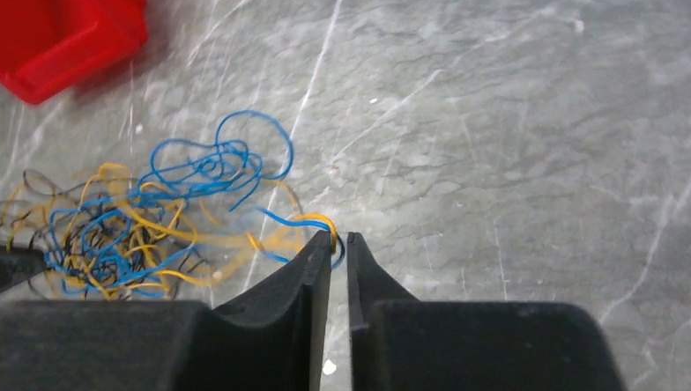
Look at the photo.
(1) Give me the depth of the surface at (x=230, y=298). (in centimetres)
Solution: Estimated at 8.3 cm.
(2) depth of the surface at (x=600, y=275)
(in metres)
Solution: Depth: 0.210 m.
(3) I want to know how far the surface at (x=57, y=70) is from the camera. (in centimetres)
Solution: Somewhere near 30.4 cm.
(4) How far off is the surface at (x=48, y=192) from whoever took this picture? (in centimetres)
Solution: It's 35.1 cm away.
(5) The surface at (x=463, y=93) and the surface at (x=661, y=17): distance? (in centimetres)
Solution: Straight line: 11.3 cm.
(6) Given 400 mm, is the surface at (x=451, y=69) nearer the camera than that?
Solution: Yes
